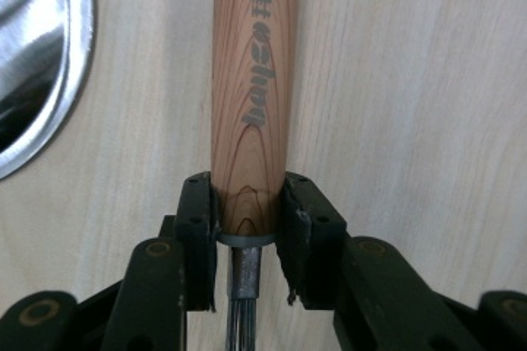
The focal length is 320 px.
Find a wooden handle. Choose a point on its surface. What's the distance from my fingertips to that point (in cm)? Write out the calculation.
Where the fingertips would meet: at (246, 196), depth ≈ 11.4 cm
Wooden handle: at (252, 22), depth ≈ 7.6 cm
Ahead = object depth - fingertip depth = 7.6 - 11.4 = -3.8 cm
Right of the fingertips ≈ -0.2 cm
Down from the fingertips ≈ -4.4 cm
Straight-line distance = √(ahead² + right² + down²) = √((-3.8)² + (-0.2)² + (-4.4)²) = 5.8 cm
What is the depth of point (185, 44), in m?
0.12
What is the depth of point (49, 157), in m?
0.13
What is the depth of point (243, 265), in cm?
9.1
